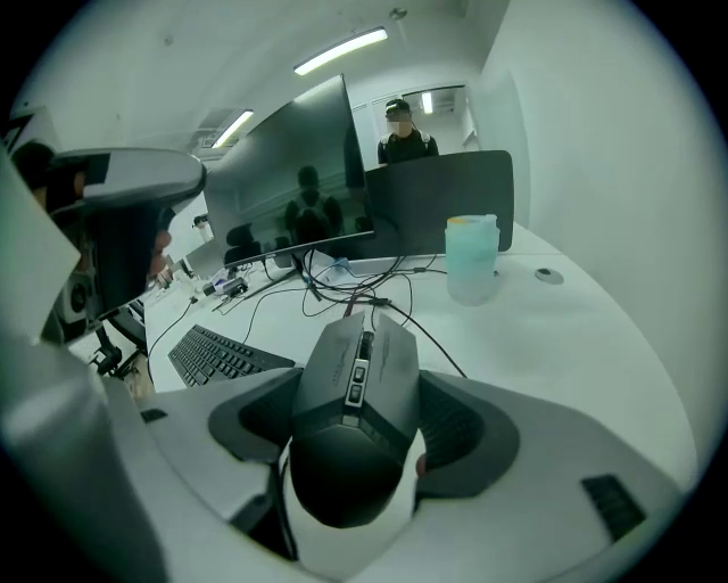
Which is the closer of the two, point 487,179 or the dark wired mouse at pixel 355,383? The dark wired mouse at pixel 355,383
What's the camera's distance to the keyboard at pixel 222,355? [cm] Approximately 24.3 cm
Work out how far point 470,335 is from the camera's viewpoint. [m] Approximately 0.212 m
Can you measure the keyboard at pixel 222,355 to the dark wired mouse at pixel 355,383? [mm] Approximately 299 mm
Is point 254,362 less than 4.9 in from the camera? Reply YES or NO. NO
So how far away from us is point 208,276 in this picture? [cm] Approximately 99.9 cm
